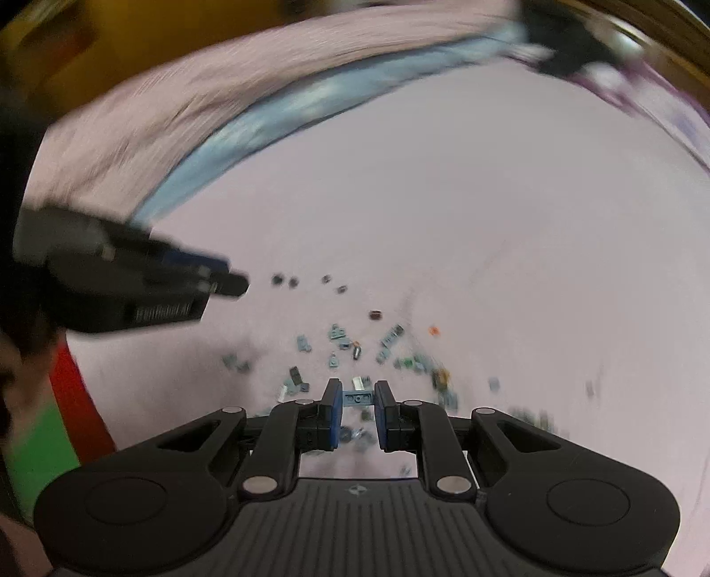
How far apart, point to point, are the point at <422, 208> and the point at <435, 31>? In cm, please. 63.4
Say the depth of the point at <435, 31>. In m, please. 0.596
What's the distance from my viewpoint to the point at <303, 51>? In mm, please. 436
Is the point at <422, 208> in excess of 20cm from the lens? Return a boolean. True
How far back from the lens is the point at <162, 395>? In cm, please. 26.5
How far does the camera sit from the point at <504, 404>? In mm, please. 253
